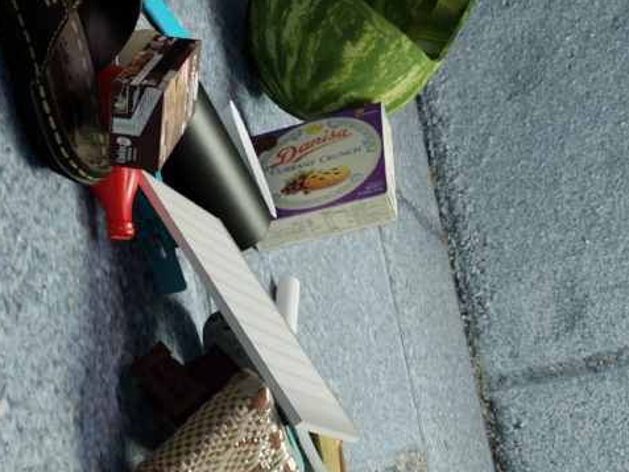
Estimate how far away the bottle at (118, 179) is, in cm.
80.6
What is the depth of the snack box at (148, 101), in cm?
77.9
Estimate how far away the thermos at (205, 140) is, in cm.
93.4
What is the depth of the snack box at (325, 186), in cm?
120.3
